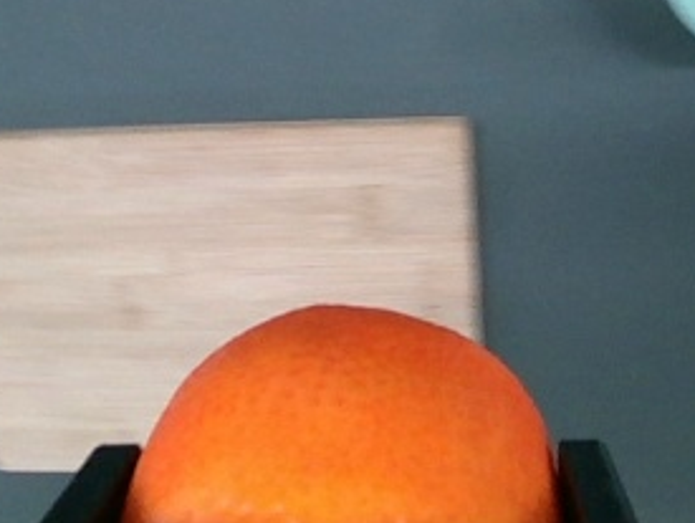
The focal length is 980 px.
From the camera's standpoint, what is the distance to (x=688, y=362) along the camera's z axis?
0.60 metres

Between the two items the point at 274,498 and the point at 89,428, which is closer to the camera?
the point at 274,498

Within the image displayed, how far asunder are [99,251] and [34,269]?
0.152 ft

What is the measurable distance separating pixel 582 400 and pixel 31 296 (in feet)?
1.15

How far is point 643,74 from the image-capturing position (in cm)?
52.2

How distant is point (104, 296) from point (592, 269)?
299 mm

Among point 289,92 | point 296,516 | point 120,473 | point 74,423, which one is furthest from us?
point 74,423

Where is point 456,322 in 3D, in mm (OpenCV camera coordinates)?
(66, 36, 595)

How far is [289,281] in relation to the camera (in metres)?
0.60

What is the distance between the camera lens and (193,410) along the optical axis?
14.3 cm

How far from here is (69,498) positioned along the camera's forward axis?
144 millimetres

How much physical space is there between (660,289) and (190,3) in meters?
0.32

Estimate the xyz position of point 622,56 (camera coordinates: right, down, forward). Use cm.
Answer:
(15.1, -11.2, 51.9)

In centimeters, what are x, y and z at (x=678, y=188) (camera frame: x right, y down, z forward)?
(19.0, -4.2, 54.9)

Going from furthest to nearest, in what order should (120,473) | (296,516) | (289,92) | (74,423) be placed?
(74,423) → (289,92) → (120,473) → (296,516)

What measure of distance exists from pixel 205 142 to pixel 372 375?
0.44 metres

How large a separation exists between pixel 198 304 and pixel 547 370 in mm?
220

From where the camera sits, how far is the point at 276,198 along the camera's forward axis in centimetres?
57.3

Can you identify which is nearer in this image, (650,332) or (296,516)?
(296,516)

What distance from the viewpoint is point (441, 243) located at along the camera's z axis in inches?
22.54

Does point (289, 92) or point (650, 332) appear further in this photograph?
point (650, 332)

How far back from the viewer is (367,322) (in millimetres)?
153

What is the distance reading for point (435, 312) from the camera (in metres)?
0.59
